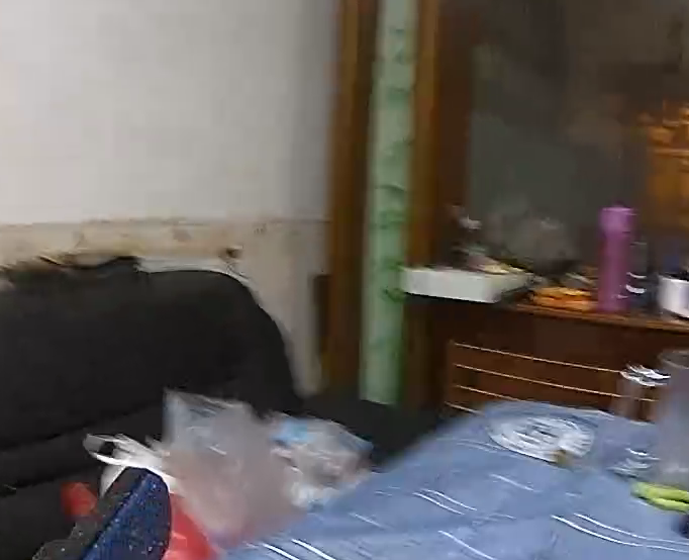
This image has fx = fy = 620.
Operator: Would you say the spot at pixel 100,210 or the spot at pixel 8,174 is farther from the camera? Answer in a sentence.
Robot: The spot at pixel 100,210 is the farther one.
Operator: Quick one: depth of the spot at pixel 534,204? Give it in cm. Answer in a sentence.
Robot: I'd estimate 153 cm.
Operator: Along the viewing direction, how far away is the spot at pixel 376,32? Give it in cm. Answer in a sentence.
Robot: That's 168 cm.
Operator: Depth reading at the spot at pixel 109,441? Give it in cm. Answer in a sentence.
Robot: The spot at pixel 109,441 sits about 101 cm away.
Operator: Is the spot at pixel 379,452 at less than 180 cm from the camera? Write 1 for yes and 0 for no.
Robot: 1
